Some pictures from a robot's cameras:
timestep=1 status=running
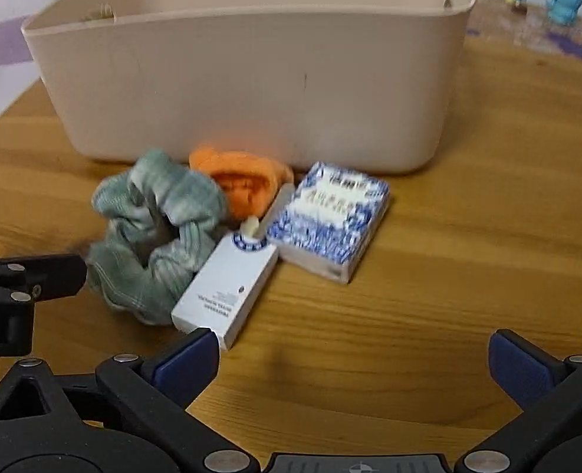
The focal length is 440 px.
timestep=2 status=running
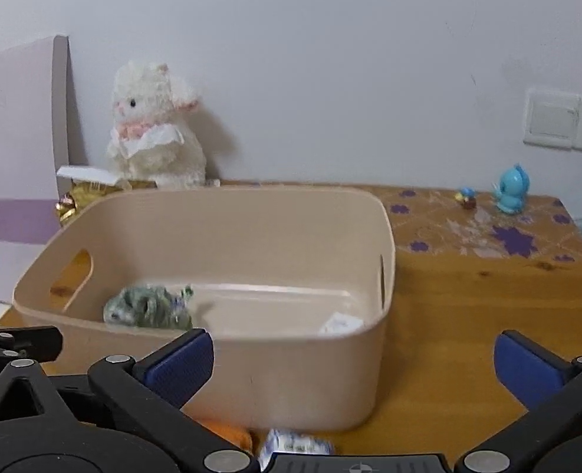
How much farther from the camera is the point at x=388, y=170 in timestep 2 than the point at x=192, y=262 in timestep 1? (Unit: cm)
46.7 centimetres.
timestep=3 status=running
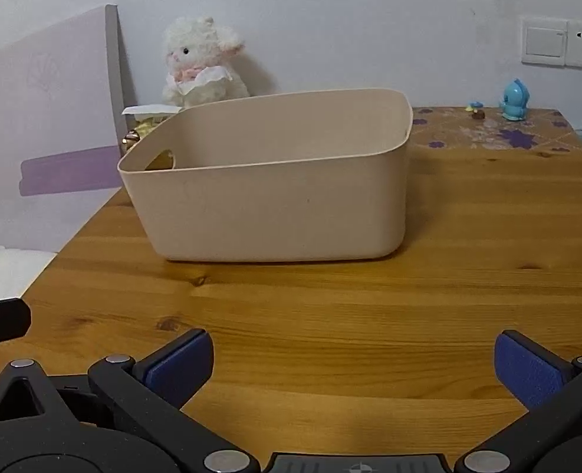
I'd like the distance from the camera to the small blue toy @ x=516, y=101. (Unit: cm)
About 65.6 centimetres.
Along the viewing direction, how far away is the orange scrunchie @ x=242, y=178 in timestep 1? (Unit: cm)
About 26.4 centimetres.
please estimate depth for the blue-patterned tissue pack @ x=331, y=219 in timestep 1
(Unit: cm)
About 23.6 centimetres.
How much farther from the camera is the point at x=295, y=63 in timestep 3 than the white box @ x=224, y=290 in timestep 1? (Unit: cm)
58.0 centimetres.
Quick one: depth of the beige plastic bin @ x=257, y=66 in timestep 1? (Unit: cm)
About 22.1 centimetres.
